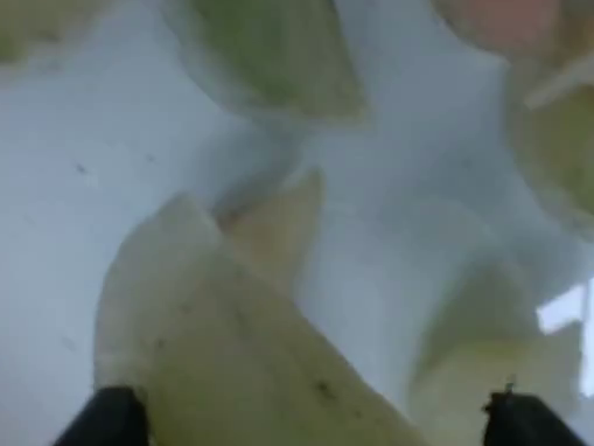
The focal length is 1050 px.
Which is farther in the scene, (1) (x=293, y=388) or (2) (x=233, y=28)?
(2) (x=233, y=28)

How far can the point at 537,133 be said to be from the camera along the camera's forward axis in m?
0.180

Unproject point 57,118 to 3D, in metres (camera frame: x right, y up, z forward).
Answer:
(-0.038, 0.017, 0.166)

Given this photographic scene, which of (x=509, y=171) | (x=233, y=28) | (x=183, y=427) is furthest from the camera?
(x=509, y=171)

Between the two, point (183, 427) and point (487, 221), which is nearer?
point (183, 427)

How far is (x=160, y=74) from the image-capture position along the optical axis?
0.168 meters

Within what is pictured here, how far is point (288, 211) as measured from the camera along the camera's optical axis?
0.579 feet

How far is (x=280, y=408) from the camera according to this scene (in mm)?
115

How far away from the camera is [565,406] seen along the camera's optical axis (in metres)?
0.207

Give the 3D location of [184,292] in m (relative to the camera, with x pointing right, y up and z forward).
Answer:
(-0.013, -0.008, 0.121)

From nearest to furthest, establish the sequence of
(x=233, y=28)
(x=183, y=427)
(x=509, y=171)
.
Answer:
(x=183, y=427), (x=233, y=28), (x=509, y=171)

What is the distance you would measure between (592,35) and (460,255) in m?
0.045

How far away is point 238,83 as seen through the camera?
0.171m

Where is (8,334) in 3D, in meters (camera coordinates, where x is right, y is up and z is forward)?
(-0.048, -0.019, 0.175)

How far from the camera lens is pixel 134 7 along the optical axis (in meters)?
0.163

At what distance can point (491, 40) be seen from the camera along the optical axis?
0.559ft

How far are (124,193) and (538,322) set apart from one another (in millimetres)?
82

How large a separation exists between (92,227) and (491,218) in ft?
0.234

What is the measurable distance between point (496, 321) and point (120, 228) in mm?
70

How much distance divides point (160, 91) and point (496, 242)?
0.068m

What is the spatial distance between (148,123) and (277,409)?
0.229 feet

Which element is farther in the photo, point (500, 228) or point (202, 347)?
point (500, 228)

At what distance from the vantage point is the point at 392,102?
179 millimetres
